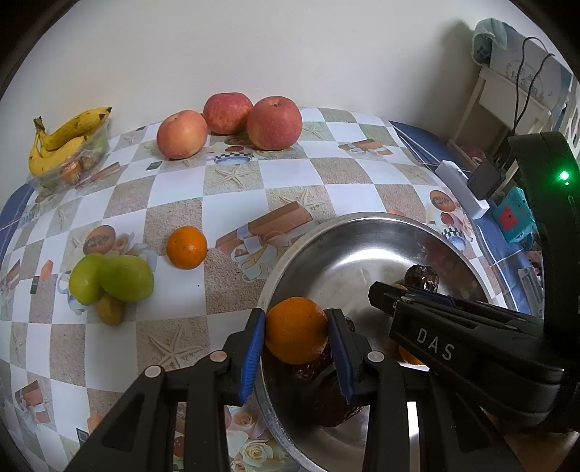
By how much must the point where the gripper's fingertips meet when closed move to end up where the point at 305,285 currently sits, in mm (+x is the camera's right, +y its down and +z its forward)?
(9, -11, 45)

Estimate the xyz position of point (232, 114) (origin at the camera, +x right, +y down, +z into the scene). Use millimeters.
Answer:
(-88, -204, 267)

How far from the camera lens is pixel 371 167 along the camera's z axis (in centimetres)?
27.7

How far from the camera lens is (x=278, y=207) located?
21.8cm

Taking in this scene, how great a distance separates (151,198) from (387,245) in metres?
0.260

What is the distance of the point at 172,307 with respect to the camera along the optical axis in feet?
0.527

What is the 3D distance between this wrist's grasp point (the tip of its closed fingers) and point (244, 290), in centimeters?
6.2

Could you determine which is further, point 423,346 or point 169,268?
point 169,268

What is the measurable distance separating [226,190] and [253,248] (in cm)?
7.8

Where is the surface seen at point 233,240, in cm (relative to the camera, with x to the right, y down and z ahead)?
(-5.5, -1.4, 19.8)

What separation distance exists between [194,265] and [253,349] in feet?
0.359

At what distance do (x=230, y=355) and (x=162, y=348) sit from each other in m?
0.108

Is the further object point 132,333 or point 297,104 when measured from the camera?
point 297,104

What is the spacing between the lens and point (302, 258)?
169 mm

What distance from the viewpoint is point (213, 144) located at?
0.287 metres

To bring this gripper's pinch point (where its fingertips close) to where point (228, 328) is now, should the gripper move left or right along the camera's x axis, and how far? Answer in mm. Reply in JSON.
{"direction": "left", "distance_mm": 50}

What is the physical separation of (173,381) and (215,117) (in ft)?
1.076

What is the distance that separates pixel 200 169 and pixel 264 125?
9.7cm

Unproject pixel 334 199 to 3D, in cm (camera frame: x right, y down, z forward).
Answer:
(4.3, -6.1, 23.3)

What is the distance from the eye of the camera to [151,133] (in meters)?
0.298

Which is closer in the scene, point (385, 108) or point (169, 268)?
point (169, 268)

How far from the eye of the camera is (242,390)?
0.064 m

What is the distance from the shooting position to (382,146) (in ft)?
1.118

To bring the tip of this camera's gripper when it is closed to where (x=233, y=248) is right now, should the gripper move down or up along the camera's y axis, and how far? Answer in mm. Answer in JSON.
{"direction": "up", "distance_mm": 40}

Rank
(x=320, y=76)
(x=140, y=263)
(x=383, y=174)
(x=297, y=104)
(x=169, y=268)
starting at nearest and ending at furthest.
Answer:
(x=140, y=263)
(x=169, y=268)
(x=383, y=174)
(x=320, y=76)
(x=297, y=104)

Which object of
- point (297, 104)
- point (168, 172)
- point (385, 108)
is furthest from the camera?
point (385, 108)

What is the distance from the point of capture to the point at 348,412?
0.381 ft
